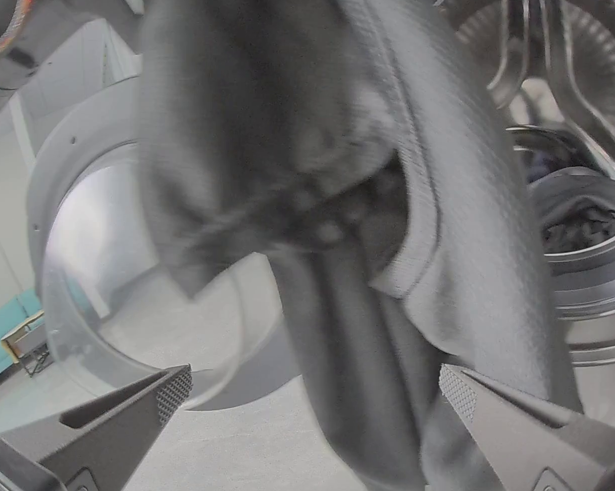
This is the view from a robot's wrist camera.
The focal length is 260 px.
**Question:** Estimate the camera's range to the point at (128,114).
Options: 13.2 inches | 19.8 inches | 8.8 inches
**Answer:** 8.8 inches

**Question:** distance from camera to the point at (150,324)?
Options: 29.6 inches | 18.5 inches | 11.6 inches | 7.2 inches
**Answer:** 11.6 inches

**Question:** Could you work out the distance between the point at (150,324) and the point at (171,319)?
Options: 1.3 inches | 2.5 inches
**Answer:** 1.3 inches

**Question:** Where along the depth axis is the point at (185,420), counting from the camera?
Options: 25.5 inches | 256.0 inches | 118.6 inches | 55.0 inches
**Answer:** 25.5 inches

**Question:** How much more depth does the point at (254,442) have than the point at (507,108)?
Options: 14.7 inches | 7.0 inches | 3.4 inches | 30.8 inches
**Answer:** 7.0 inches

**Question:** what is distance of the point at (171,319) to the camera
Options: 11.6 inches | 24.9 inches
**Answer:** 11.6 inches

**Question:** Guess how far the point at (178,317) is from the lens.
Options: 6.8 inches | 2.3 inches | 11.6 inches | 4.0 inches
**Answer:** 11.6 inches

**Question:** Let me check the distance from the point at (128,114) to the point at (178,317).
Options: 9.4 inches | 38.5 inches | 19.1 inches | 77.9 inches
**Answer:** 9.4 inches

